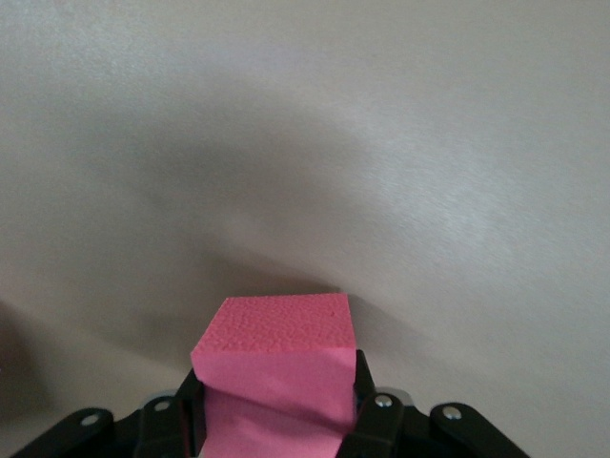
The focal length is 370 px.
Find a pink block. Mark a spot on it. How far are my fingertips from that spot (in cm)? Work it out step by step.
Where the fingertips would meet: pixel (283, 364), depth ≈ 16.4 cm
Pink block: pixel (274, 355), depth ≈ 12.4 cm
Ahead = object depth - fingertip depth = 12.4 - 16.4 = -4.0 cm
Right of the fingertips ≈ 0.0 cm
Down from the fingertips ≈ -1.8 cm
Total distance = √(ahead² + right² + down²) = √((-4.0)² + 0.0² + (-1.8)²) = 4.4 cm
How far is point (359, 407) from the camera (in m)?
0.121
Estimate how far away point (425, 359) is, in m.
0.187
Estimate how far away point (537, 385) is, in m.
0.185
